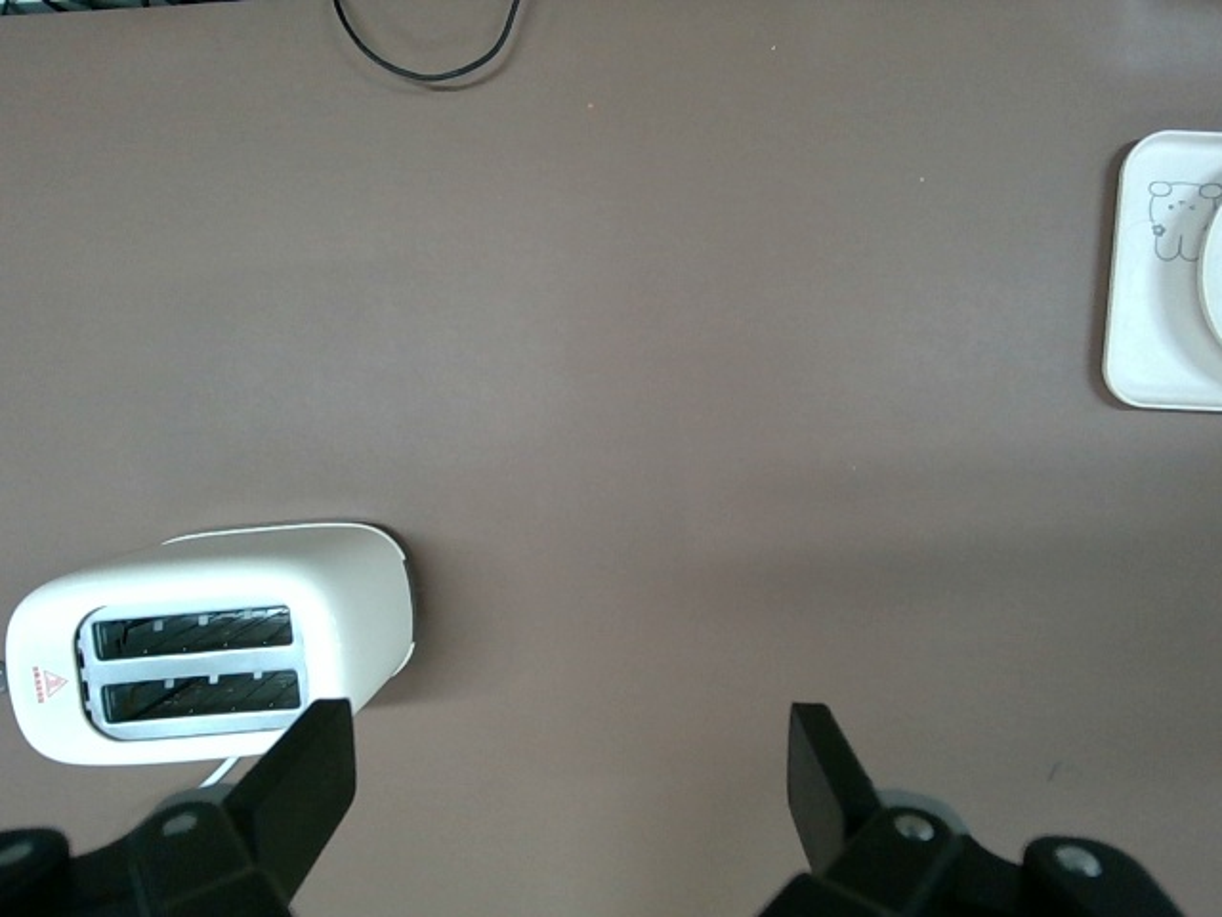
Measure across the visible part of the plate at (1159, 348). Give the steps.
Actual span ≈ 22.2 cm
Edge pixels: (1162, 132), (1162, 407)
Apparent span = 407 − 132 = 275 px
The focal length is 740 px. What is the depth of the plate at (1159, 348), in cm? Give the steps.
Distance from the camera = focal length × actual span ÷ apparent span = 740 × 22.2 ÷ 275 = 59.7 cm
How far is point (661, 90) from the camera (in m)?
0.597
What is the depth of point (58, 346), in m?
0.609
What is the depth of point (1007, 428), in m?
0.611
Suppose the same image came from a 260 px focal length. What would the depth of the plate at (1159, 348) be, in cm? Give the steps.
Distance from the camera = focal length × actual span ÷ apparent span = 260 × 22.2 ÷ 275 = 21.0 cm
